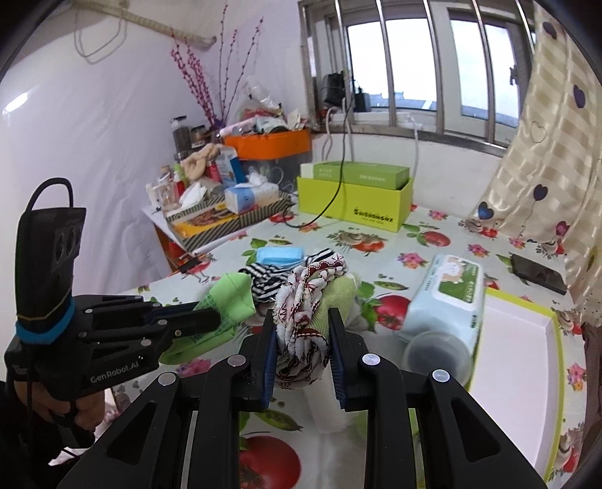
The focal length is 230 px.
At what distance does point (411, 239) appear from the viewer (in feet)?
1.44

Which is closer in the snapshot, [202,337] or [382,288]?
[202,337]

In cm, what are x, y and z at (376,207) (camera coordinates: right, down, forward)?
(15.8, -10.2, 46.2)

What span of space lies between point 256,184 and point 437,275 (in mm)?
519

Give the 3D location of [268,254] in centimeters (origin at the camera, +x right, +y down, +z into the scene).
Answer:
(-5.4, -0.2, 37.9)

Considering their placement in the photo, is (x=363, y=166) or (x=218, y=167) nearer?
(x=363, y=166)

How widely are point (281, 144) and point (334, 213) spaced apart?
26.3 centimetres

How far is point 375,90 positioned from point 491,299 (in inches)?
24.32

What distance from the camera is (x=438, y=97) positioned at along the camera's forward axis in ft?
1.27

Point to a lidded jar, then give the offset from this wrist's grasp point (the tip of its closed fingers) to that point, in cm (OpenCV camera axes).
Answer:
(437, 354), offset (12.1, 5.2, 3.9)

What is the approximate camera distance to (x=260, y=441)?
0.16 meters

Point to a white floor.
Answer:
(519,361)

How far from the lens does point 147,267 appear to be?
38.38 inches

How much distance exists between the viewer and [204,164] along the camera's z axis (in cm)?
73.3

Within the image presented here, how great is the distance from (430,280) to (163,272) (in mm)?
1182

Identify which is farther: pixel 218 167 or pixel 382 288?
pixel 218 167

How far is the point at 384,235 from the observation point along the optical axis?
1.498ft

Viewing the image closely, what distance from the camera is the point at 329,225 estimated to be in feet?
1.69

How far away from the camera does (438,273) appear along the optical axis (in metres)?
0.25
